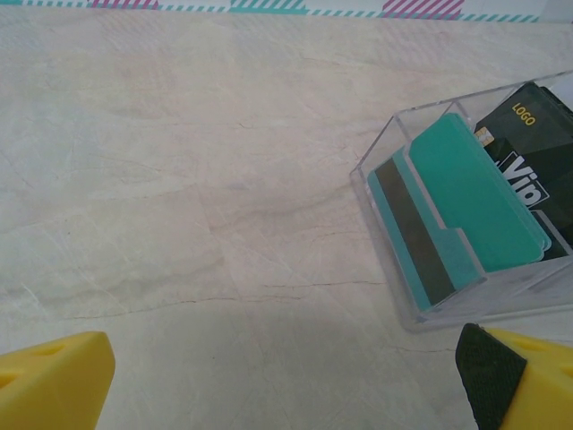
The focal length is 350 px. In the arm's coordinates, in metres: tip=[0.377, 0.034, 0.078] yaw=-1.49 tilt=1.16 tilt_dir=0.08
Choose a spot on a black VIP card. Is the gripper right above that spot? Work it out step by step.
Black VIP card: pixel (525, 134)
Going straight down, the gripper lands at: (286, 406)
Offset right in the image ~ 0.116 m
Offset up in the image ~ 0.105 m
Image right, in the arm's axes = (cos(yaw), sin(yaw)) = (cos(-1.49), sin(-1.49)) = (0.081, -0.997)
Image up, in the arm's axes = (-sin(yaw), cos(yaw)) = (0.997, 0.081)
Move = offset right * image right + offset up * image up = 0.116 * (0.081, -0.997) + 0.105 * (0.997, 0.081) = (0.114, -0.107) m
Goal = tip + move = (0.377, 0.034) + (0.114, -0.107) = (0.491, -0.073) m
Length of the move = sqrt(0.114**2 + (-0.107)**2) = 0.156 m
Lined up (within 0.02 m)? 0.156 >= 0.02, so no
